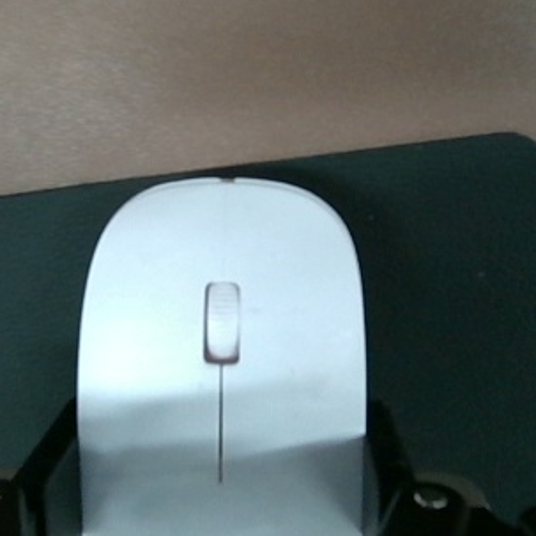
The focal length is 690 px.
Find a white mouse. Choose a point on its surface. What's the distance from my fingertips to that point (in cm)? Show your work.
Where the fingertips would meet: pixel (226, 456), depth ≈ 16.4 cm
White mouse: pixel (222, 384), depth ≈ 12.6 cm
Ahead = object depth − fingertip depth = 12.6 − 16.4 = -3.8 cm
Right of the fingertips ≈ 0.2 cm
Down from the fingertips ≈ -2.8 cm
Distance = √(ahead² + right² + down²) = √((-3.8)² + 0.2² + (-2.8)²) = 4.7 cm
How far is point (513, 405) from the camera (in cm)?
16.5
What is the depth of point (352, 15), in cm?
15.3
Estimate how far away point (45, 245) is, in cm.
16.2
